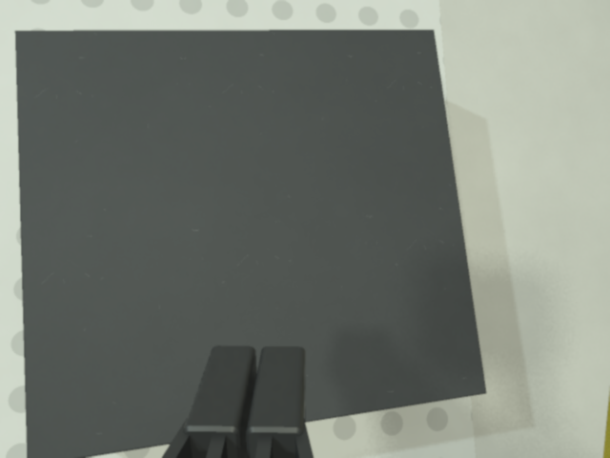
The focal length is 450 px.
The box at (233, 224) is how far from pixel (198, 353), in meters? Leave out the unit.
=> 0.047
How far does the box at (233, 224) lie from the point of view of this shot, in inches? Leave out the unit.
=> 6.4
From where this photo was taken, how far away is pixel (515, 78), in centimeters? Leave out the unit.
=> 24.1
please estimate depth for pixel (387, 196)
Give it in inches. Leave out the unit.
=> 6.8
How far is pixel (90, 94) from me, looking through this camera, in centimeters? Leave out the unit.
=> 16.0
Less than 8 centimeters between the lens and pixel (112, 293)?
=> No
